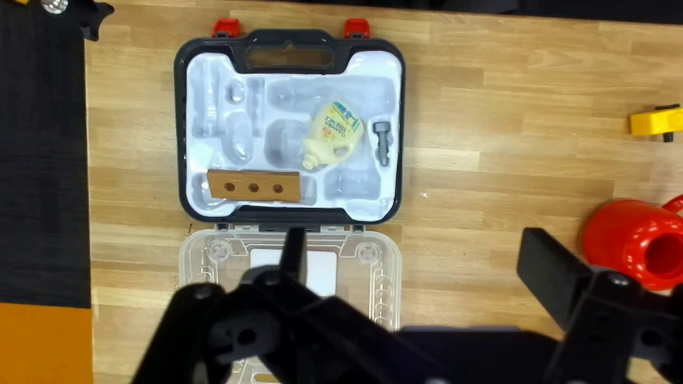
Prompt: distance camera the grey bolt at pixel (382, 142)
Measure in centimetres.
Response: 48.7 cm.

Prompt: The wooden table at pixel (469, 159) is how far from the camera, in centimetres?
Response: 53.9 cm.

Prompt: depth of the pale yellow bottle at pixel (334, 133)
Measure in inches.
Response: 18.0 in.

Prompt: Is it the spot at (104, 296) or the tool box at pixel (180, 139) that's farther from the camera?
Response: The spot at (104, 296).

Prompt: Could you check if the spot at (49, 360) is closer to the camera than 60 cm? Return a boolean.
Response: False

